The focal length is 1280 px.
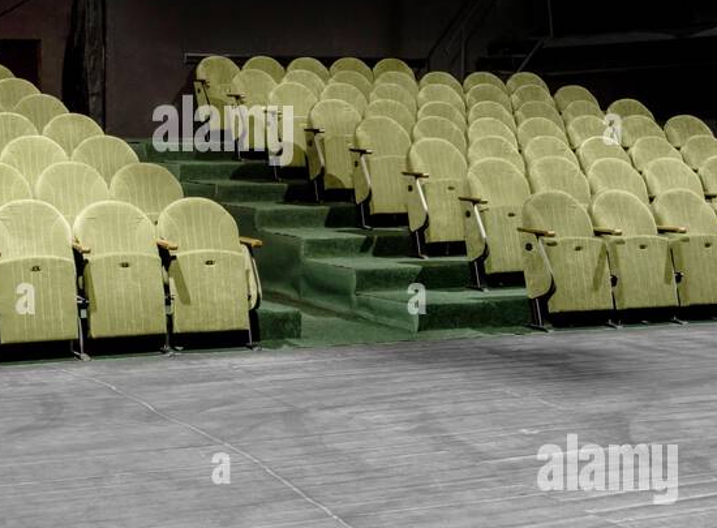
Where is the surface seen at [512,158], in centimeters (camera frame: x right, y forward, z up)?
(72, 616, 50)

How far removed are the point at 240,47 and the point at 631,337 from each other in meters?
4.99

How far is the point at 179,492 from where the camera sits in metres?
2.69

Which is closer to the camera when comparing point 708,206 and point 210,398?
point 210,398

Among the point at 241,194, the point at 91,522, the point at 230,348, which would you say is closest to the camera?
the point at 91,522

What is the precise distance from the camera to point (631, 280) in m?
5.18

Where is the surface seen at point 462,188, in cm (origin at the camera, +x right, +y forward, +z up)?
(45, 565, 33)

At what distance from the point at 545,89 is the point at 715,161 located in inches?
69.4

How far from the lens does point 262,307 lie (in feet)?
15.7

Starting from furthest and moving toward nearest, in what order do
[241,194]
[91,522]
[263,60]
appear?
[263,60], [241,194], [91,522]

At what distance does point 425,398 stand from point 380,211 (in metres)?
2.27

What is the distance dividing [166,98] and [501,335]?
4.68 metres

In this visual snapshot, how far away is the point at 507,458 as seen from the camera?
10.0 feet

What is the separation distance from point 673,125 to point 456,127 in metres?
1.62

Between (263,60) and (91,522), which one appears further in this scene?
(263,60)

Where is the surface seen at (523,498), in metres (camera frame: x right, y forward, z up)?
(0.34, 2.73, -0.48)

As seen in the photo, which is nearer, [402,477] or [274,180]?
[402,477]

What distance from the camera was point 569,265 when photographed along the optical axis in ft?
16.6

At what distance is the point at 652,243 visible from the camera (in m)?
5.22

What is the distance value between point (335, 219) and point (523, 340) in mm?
1625

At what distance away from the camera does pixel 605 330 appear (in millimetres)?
5047

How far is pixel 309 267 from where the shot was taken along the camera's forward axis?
5.45 metres

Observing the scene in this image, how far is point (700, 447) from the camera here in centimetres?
319
